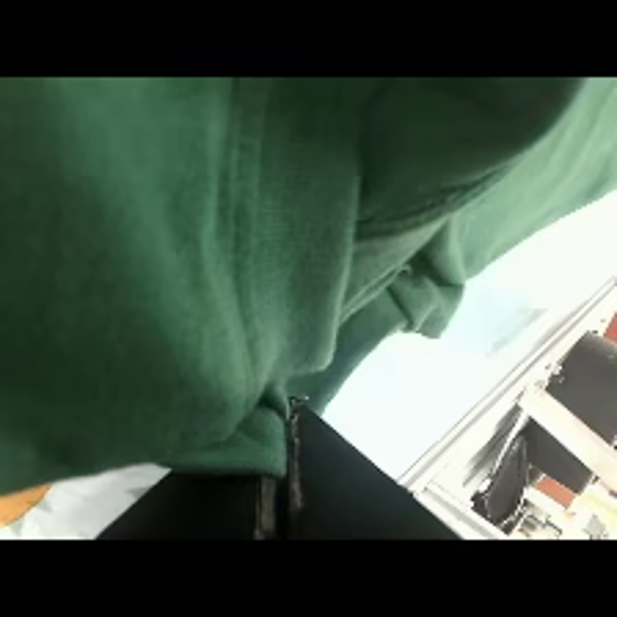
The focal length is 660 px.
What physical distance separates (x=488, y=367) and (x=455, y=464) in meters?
0.083

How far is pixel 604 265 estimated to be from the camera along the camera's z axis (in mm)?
630

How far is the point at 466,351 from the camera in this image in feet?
1.281

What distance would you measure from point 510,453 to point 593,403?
0.084 meters

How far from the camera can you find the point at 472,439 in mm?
496

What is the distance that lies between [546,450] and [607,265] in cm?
19.4

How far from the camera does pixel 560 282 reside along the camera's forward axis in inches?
19.99

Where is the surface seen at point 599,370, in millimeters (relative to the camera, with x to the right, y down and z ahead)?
(279, 46, 592)

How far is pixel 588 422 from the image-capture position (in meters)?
0.571

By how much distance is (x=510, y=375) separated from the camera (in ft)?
1.736

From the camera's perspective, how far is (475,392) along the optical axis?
464 mm

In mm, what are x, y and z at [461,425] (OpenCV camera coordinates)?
(124, 76, 472)

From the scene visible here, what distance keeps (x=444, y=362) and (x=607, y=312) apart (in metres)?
0.445

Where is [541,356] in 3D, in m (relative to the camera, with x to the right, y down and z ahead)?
(0.217, 0.032, 0.567)

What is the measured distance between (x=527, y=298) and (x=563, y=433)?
0.463ft

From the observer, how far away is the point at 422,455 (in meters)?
0.437

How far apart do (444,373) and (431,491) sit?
106 mm

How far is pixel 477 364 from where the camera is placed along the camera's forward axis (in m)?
0.430
